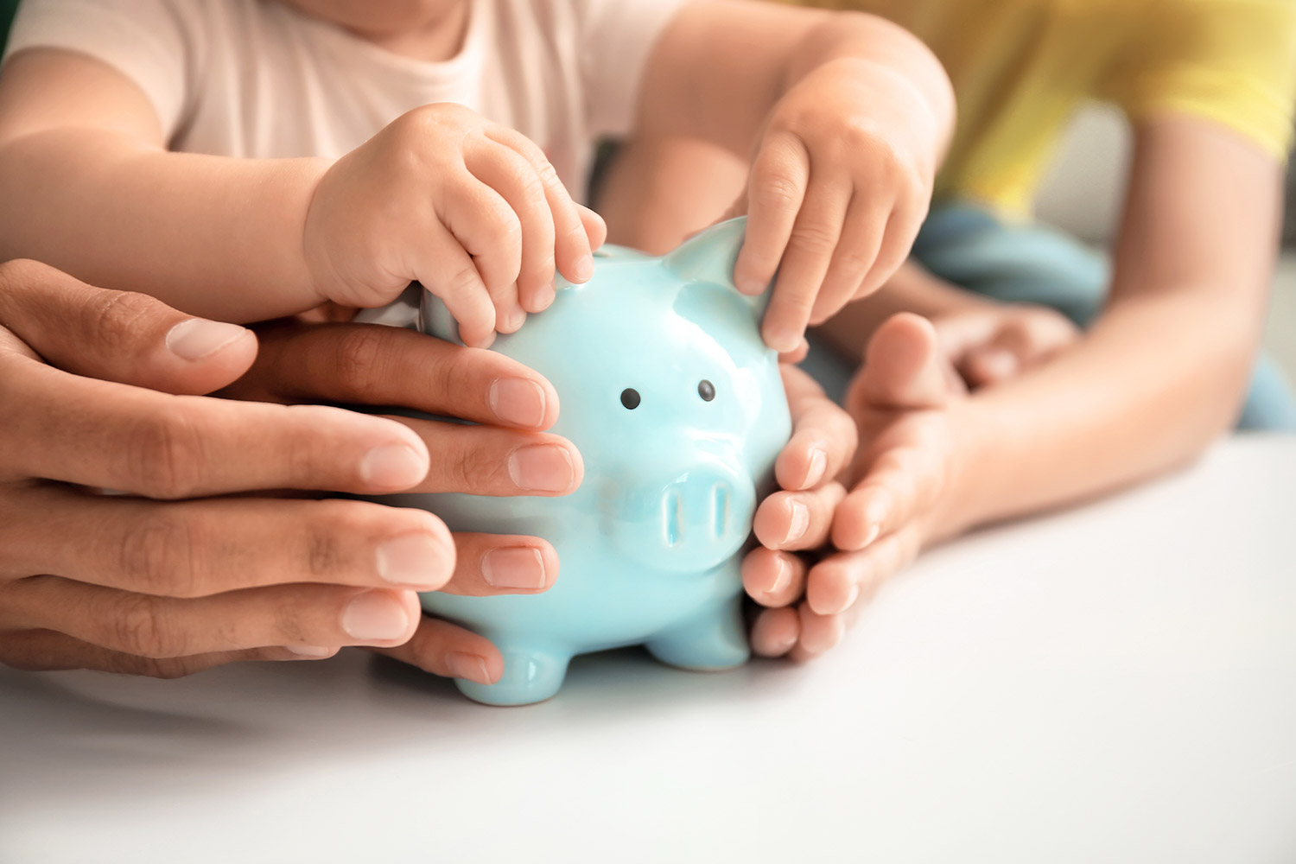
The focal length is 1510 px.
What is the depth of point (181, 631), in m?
0.41
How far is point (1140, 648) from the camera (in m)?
0.49
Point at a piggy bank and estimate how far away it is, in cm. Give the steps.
Location: (642, 467)
Endpoints: (552, 693), (700, 235)
Size in the image = sqrt((700 - 552)**2 + (693 - 235)**2) = 481 px
True size ~ 13.5 cm
Distance = focal length * true size / size in the image = 1510 * 13.5 / 481 = 42.4 cm
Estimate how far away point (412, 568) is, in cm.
38.2
